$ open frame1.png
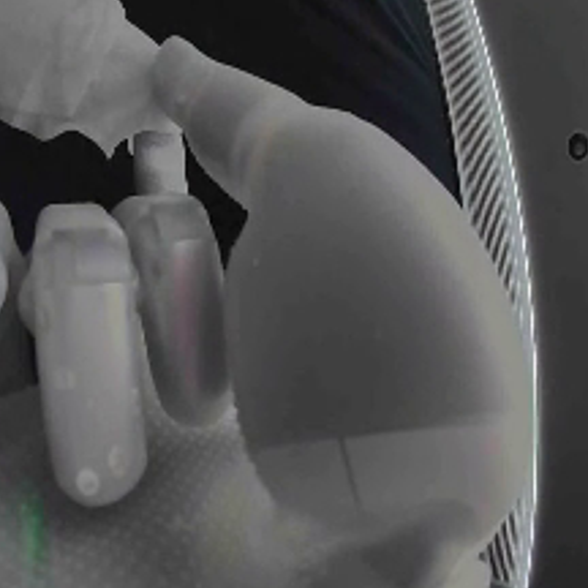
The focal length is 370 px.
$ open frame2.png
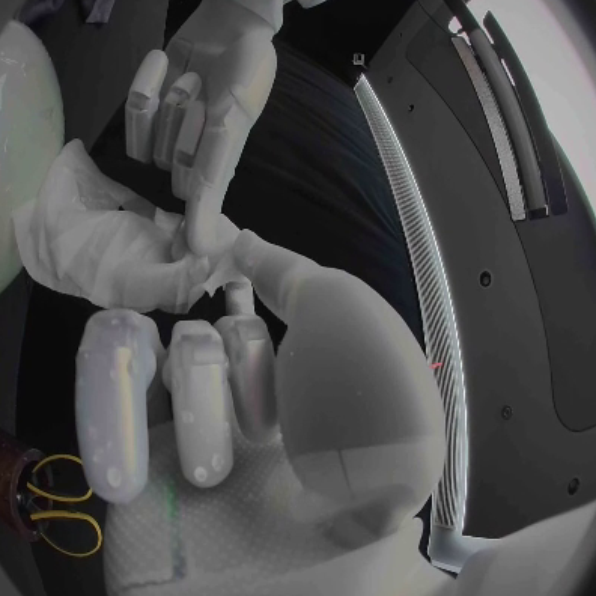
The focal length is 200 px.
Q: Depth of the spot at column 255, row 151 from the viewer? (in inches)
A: approx. 32.8 inches
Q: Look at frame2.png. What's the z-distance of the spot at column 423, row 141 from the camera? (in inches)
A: approx. 54.2 inches
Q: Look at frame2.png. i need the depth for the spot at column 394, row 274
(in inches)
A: approx. 50.6 inches
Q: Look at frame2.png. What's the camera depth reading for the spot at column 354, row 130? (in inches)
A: approx. 62.0 inches
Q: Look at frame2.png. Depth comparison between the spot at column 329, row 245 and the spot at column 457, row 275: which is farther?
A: the spot at column 457, row 275
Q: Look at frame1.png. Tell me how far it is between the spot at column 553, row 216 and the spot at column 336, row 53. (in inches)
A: approx. 37.7 inches
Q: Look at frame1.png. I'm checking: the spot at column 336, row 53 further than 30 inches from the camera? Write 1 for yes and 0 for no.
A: 1
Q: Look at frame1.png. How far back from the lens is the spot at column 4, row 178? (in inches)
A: approx. 15.8 inches
